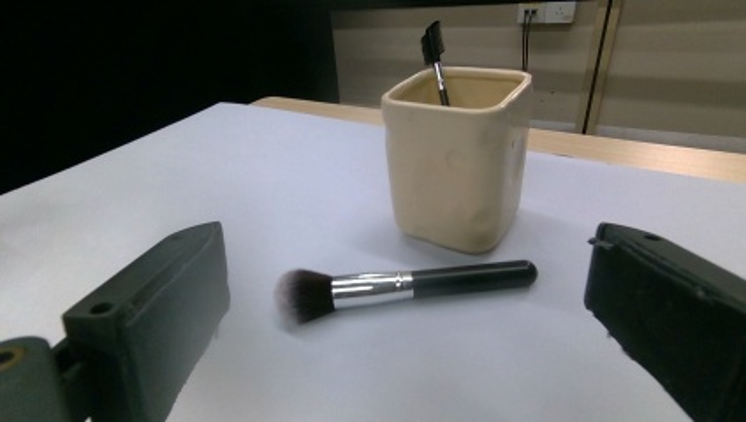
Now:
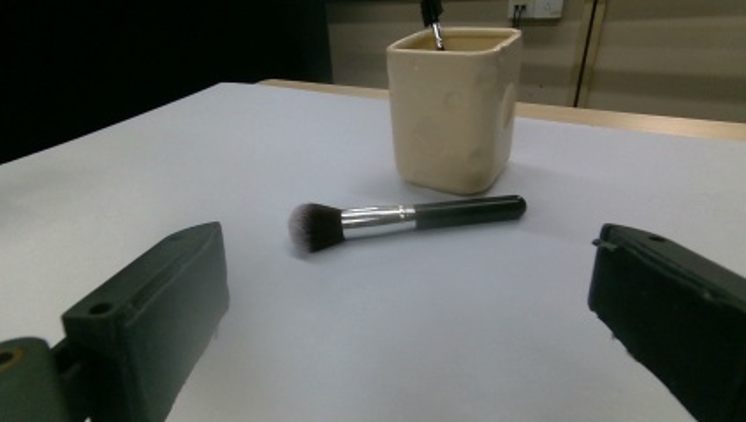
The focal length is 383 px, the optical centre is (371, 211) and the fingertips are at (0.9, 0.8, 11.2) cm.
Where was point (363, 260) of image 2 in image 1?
[355, 334]
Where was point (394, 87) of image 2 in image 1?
[391, 141]
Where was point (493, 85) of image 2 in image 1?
[500, 142]
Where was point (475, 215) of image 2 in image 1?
[480, 283]
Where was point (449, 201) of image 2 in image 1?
[451, 266]
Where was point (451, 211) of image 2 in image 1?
[452, 279]
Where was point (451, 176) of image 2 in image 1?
[454, 234]
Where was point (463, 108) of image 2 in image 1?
[467, 167]
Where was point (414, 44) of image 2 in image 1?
[413, 87]
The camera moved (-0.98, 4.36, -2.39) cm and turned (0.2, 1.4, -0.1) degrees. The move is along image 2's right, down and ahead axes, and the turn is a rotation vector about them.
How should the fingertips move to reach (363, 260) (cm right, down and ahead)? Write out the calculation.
Match in image 1: (355, 334)
Lens distortion: small
With the camera's turn undone = (355, 334) rotated by (-0.2, -1.4, 0.1) degrees = (345, 336)
Shift in y = 336 − 260 = 76 px
Pixels from centre = 336 − 211 = 125 px
Depth = (focal length × move down − pixels from centre × move ahead) ÷ shift = (383 × 4.36 − 125 × (-2.39)) ÷ 76 = (1669.88 − (-298.75)) ÷ 76 = 1968.63 ÷ 76 = 25.9 cm
Right of the camera = (x − centre x) × depth ÷ focal length = (363 − 371) × 25.9 ÷ 383 = -0.5 cm
Down from the camera = (y − centre y) × depth ÷ focal length = (260 − 211) × 25.9 ÷ 383 = 3.3 cm
From the fingertips = (right, down, depth) − fingertips = (-0.5, 3.3, 25.9) − (0.9, 0.8, 11.2) = (-1.4, 2.5, 14.7) cm
If I closed now, would that point be between the fingertips? no
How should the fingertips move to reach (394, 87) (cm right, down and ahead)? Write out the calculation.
Match in image 1: (391, 141)
Lens distortion: small
With the camera's turn undone = (391, 141) rotated by (-0.2, -1.4, 0.1) degrees = (382, 142)
Shift in y = 142 − 87 = 55 px
Pixels from centre = 142 − 211 = -69 px
Depth = (focal length × move down − pixels from centre × move ahead) ÷ shift = (383 × 4.36 − (-69) × (-2.39)) ÷ 55 = (1669.88 − 164.91) ÷ 55 = 1504.97 ÷ 55 = 27.4 cm
Right of the camera = (x − centre x) × depth ÷ focal length = (394 − 371) × 27.4 ÷ 383 = 1.6 cm
Down from the camera = (y − centre y) × depth ÷ focal length = (87 − 211) × 27.4 ÷ 383 = -8.9 cm
From the fingertips = (right, down, depth) − fingertips = (1.6, -8.9, 27.4) − (0.9, 0.8, 11.2) = (0.7, -9.7, 16.2) cm
If I closed now, would that point be between the fingertips? no
